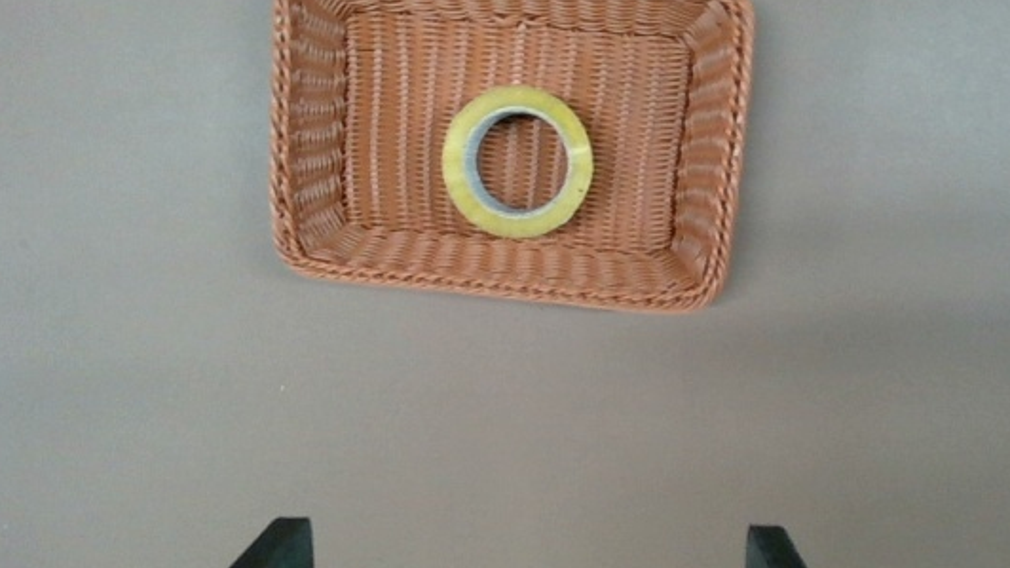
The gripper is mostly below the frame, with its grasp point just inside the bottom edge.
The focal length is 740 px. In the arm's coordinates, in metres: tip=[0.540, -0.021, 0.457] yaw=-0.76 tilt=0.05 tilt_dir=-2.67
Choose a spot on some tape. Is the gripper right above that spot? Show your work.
Tape: at (460, 166)
Spot straight below the gripper: (573, 295)
Error right in the picture ≈ -0.085 m
Error up in the picture ≈ 0.100 m
Picture right, in the arm's axes = (cos(yaw), sin(yaw)) = (cos(-0.76), sin(-0.76)) = (0.725, -0.689)
Picture up, in the arm's axes = (-sin(yaw), cos(yaw)) = (0.689, 0.725)
Move = error right * picture right + error up * picture up = -0.085 * (0.725, -0.689) + 0.100 * (0.689, 0.725) = (0.007, 0.131) m
Target = tip + move = (0.540, -0.021) + (0.007, 0.131) = (0.547, 0.110) m
Distance to move = sqrt(0.007^2 + 0.131^2) = 0.131 m
Lined up (within 0.02 m)? 0.131 >= 0.02, so no
